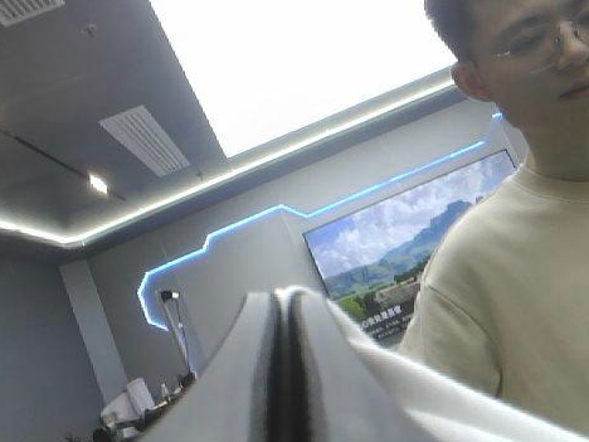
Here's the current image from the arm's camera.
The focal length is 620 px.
<question>Estimate the true distance between the spot at (531, 5) and the spot at (316, 402). Reply in plain English.</question>
<answer>About 0.61m apart.</answer>
<question>So how far is the spot at (292, 265) from the spot at (332, 179)? Reply in plain English.</question>
<answer>approx 0.79m</answer>
<question>Give me the range from the camera to the spot at (549, 76). Reply in plain English.</question>
<answer>The spot at (549, 76) sits about 0.61m away.</answer>
<question>What's the z-distance of the spot at (292, 265) from the camera? Reply in plain English.</question>
<answer>Roughly 5.10m.</answer>
<question>So which is further, the spot at (316, 402) or the spot at (332, 179)? Reply in plain English.</question>
<answer>The spot at (332, 179) is further.</answer>
<question>Tell me how far into the scene the spot at (449, 207) sits, measured from the camera. Reply in plain English.</question>
<answer>Estimated at 4.94m.</answer>
<question>How far does the spot at (531, 5) lie from the point of view of this shot? Reply in plain English.</question>
<answer>Roughly 0.59m.</answer>
